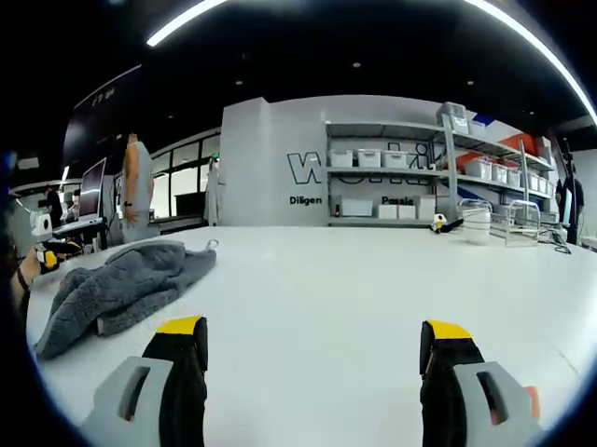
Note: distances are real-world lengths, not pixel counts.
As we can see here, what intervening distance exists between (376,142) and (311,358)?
2844mm

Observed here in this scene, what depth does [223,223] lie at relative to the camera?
286.6 cm

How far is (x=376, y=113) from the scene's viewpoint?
2.402 metres

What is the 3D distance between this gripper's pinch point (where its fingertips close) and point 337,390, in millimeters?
63

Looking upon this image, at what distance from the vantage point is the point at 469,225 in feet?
1.810

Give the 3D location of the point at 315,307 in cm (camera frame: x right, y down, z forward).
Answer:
(0.7, 9.5, 23.8)

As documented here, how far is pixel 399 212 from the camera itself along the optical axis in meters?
2.210

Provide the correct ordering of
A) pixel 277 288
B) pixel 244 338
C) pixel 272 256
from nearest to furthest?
pixel 244 338 < pixel 277 288 < pixel 272 256

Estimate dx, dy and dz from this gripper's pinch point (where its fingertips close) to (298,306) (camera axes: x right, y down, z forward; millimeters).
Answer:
(-27, 40, 113)

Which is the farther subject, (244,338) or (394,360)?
(244,338)

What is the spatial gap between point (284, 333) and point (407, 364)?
12.3 centimetres

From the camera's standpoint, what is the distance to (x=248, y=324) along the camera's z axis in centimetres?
19.6

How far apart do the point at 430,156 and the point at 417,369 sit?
2992mm

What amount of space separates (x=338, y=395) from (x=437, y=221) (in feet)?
3.088

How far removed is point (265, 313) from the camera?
0.731ft

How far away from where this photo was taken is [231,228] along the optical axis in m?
1.086

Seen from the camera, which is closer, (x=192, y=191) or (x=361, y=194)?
(x=361, y=194)

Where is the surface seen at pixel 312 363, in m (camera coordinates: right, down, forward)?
(0.001, 0.110, 0.140)

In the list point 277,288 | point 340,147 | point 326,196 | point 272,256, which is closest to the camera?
point 277,288

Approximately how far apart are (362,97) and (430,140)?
119.7 cm

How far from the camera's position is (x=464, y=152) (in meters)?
2.191

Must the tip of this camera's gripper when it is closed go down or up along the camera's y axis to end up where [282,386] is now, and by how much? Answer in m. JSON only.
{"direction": "down", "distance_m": 0.059}

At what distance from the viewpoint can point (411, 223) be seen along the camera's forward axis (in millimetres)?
2043

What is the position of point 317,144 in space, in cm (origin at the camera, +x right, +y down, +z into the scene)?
(10.2, -126.6, 263.2)

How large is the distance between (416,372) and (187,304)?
278mm

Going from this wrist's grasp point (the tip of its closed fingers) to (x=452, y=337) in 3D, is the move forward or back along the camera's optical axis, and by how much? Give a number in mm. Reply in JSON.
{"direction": "back", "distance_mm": 59}

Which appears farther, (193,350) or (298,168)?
(298,168)
